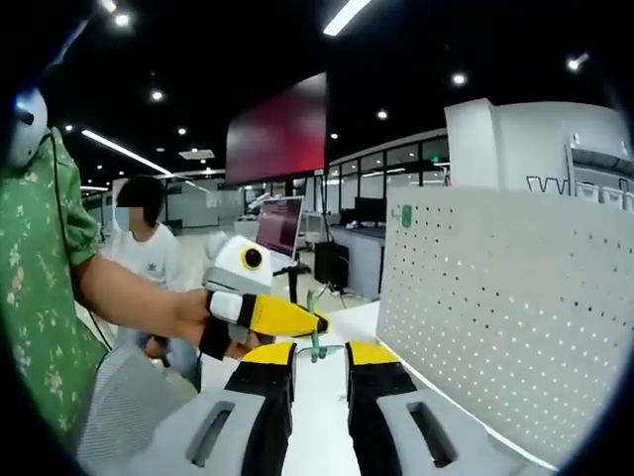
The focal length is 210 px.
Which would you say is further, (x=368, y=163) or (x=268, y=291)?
(x=368, y=163)

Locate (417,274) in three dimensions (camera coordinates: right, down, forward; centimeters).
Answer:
(18.1, 5.4, 35.8)

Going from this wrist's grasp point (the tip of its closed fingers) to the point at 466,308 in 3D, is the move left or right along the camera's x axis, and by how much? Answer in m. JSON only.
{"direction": "right", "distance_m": 0.213}

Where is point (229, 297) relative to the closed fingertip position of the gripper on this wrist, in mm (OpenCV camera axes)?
(-84, -14, 24)

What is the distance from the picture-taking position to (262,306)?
13.4 cm

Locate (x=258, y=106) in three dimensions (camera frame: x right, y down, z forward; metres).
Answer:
(-0.257, -0.572, 0.698)

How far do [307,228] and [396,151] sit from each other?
2.779 metres

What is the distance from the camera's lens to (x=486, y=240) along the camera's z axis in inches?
8.75

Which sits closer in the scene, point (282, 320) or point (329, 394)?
point (282, 320)

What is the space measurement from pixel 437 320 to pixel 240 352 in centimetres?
31.6

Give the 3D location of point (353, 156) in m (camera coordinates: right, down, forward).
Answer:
(0.862, -2.343, 5.118)

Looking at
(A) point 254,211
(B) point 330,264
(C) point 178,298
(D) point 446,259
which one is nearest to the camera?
(C) point 178,298

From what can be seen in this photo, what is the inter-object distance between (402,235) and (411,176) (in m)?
3.985

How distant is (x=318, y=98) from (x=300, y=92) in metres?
0.093

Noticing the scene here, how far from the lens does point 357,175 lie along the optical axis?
5.064m

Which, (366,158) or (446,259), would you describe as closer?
(446,259)

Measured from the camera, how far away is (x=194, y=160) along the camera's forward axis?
4.601 metres

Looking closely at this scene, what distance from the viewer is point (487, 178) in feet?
5.725

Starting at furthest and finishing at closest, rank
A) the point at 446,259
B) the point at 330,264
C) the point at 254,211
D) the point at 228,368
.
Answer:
the point at 254,211 → the point at 330,264 → the point at 228,368 → the point at 446,259

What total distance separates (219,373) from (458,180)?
2.875m

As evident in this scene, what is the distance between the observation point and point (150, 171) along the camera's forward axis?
405.4 centimetres

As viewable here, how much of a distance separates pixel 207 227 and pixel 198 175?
1.523m

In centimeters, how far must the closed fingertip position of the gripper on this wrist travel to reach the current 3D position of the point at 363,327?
46.7

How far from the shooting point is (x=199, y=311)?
19.5 cm

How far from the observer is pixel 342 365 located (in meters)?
0.399

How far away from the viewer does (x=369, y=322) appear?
1.869 feet

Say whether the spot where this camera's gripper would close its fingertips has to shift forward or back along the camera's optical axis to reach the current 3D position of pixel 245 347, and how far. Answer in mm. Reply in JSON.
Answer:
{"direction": "forward", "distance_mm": 68}
